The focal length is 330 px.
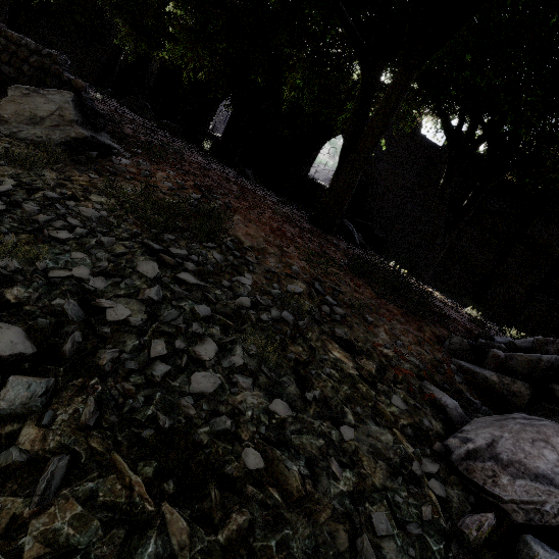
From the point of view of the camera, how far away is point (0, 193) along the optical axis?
2.75m

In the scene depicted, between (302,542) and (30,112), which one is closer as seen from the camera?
(302,542)

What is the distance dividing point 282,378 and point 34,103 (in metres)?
4.84

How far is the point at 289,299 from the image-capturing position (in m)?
3.38

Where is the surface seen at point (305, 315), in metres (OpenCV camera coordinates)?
(0.25, 0.36, 3.26)

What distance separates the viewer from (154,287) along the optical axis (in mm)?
2530

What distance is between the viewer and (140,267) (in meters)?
2.70

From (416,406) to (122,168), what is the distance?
14.5ft

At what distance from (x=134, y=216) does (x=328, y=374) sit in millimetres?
2531

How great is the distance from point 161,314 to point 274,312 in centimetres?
103

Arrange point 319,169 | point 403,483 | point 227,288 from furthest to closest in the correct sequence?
point 319,169
point 227,288
point 403,483

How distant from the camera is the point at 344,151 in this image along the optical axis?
6.76 m

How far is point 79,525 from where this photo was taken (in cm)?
122

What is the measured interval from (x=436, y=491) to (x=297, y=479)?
1.00 metres

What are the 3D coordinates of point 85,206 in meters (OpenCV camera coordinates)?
(-1.95, -0.73, 3.17)

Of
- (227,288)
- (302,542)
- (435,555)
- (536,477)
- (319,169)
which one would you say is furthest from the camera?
(319,169)

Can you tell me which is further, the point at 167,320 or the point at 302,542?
the point at 167,320

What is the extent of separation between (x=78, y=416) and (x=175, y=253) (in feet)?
5.86

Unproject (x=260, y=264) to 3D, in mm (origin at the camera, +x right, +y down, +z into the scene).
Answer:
(-225, -167, 3735)

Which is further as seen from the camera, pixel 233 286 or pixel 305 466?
pixel 233 286

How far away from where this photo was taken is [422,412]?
280 cm

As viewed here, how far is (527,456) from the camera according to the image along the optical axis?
2.31m

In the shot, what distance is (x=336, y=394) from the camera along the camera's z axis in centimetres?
251
